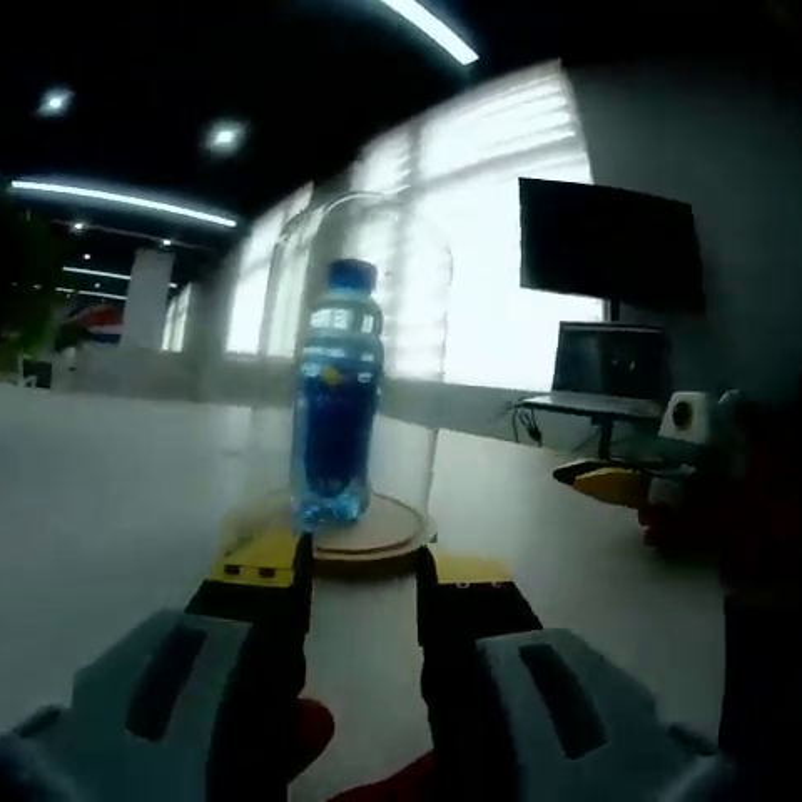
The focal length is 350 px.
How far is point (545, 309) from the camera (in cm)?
136.0
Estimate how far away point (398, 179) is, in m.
2.14
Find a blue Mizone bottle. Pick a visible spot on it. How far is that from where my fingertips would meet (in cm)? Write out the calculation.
Where the fingertips would meet: at (374, 524), depth ≈ 12.4 cm
Blue Mizone bottle: at (340, 360), depth ≈ 25.5 cm
Ahead = object depth − fingertip depth = 25.5 − 12.4 = 13.1 cm
Right of the fingertips ≈ -2.7 cm
Down from the fingertips ≈ -7.1 cm
Distance = √(ahead² + right² + down²) = √(13.1² + (-2.7)² + (-7.1)²) = 15.1 cm
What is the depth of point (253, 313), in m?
3.60
